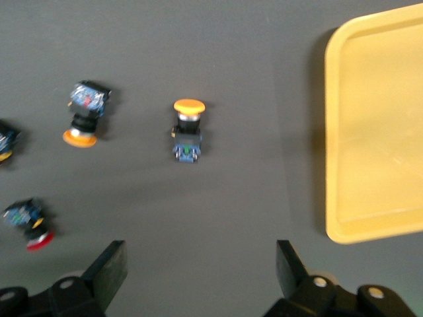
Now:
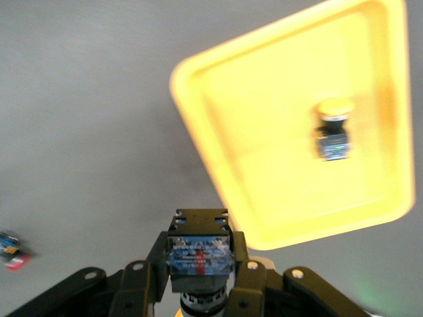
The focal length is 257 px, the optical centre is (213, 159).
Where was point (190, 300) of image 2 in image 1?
moved
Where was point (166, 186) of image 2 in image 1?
[258, 162]
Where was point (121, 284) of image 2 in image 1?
on the gripper
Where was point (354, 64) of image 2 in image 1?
out of view
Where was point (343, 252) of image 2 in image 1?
[405, 253]
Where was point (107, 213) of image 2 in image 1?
[176, 188]
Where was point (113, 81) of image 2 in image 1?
[247, 29]
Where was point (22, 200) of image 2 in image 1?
[73, 160]
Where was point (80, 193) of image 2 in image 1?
[153, 159]
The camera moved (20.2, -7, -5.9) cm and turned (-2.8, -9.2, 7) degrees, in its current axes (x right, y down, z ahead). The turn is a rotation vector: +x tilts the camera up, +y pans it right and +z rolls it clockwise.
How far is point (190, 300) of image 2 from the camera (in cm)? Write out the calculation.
Match in image 1: it moved, so can't triangulate
Depth ≈ 14.0 cm
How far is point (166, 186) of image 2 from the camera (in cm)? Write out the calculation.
Match in image 1: (258, 162)
Lens distortion: small
Without the rotation = (258, 162) rotated by (2.8, 9.2, -7) degrees = (301, 141)
Shift in x = 301 - 166 = 135 px
Pixels from centre = 301 - 213 = 88 px
Depth = (focal length * move right - pixels from centre * move ahead) / shift = (257 * 20.2 - 88 * (-5.9)) / 135 = (5191.4 - (-519.2)) / 135 = 5710.6 / 135 = 42.3 cm
